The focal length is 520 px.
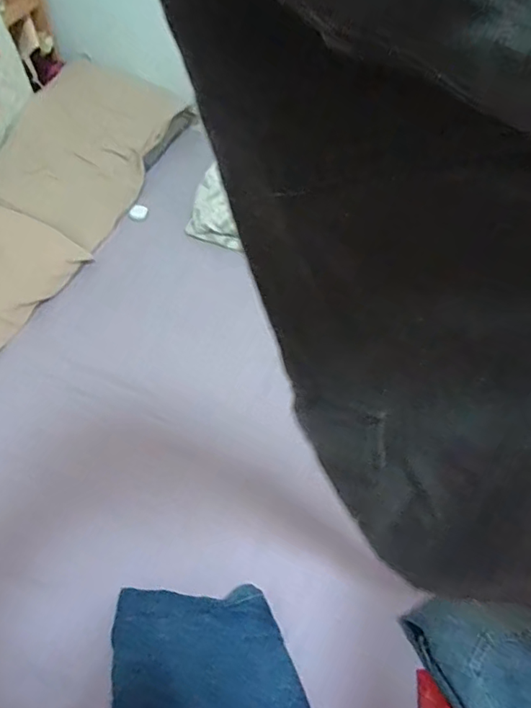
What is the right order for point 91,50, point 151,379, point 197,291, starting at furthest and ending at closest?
1. point 91,50
2. point 197,291
3. point 151,379

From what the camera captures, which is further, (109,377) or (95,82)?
(95,82)

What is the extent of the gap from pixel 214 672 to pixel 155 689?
8.9 centimetres

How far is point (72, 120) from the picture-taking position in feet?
4.674

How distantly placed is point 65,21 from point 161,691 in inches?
67.85

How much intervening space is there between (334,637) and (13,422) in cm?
73.3

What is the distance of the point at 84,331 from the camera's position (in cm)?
114.3

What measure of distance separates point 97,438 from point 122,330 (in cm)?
26.3

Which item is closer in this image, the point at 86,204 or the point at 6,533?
the point at 6,533

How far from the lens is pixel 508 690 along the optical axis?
709 mm

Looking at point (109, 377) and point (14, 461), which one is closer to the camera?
point (14, 461)

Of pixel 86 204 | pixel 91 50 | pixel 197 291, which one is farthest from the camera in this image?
pixel 91 50

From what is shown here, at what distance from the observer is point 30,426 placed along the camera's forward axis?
1022 mm

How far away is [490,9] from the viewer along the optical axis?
0.130 metres

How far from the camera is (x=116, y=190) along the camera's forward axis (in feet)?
4.554

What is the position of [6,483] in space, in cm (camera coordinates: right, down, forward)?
(-50.3, 25.3, 96.2)

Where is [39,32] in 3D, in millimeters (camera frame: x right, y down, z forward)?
(-631, -883, 1511)

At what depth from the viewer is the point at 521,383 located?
12.23 inches

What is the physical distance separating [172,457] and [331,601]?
39.0cm

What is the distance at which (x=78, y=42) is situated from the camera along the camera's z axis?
1.610m

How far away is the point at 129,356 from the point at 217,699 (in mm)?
689

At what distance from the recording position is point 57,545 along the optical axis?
901 millimetres

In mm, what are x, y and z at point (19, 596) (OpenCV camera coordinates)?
(-432, 424, 847)
